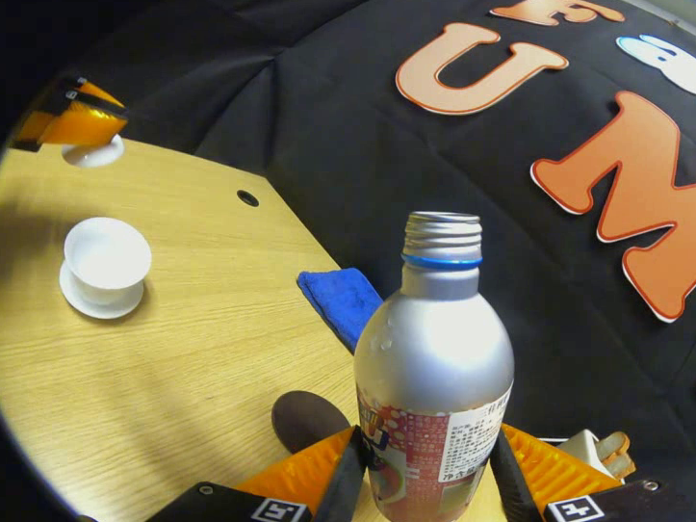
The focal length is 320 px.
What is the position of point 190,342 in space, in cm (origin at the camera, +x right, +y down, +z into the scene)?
(-18.3, 9.3, 30.5)

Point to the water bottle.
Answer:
(433, 374)

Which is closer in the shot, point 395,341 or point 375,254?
point 395,341

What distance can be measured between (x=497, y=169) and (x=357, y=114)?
1.190 ft

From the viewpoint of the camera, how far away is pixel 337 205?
0.675 metres

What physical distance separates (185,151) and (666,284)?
1.272 meters

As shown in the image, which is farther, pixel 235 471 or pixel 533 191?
pixel 533 191

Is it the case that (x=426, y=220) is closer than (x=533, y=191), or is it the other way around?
(x=426, y=220)

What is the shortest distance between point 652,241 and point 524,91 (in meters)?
0.372

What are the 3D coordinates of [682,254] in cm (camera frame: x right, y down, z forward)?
(48.4, -3.4, 25.7)

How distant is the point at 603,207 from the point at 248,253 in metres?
0.580

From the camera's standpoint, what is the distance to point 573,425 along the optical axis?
0.365m

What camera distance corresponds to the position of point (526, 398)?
432 millimetres

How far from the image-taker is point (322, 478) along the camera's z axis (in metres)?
0.089

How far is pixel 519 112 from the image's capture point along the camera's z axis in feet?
1.401

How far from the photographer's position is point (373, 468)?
0.109 metres

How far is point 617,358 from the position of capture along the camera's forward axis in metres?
0.325

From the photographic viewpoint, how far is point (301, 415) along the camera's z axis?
295mm
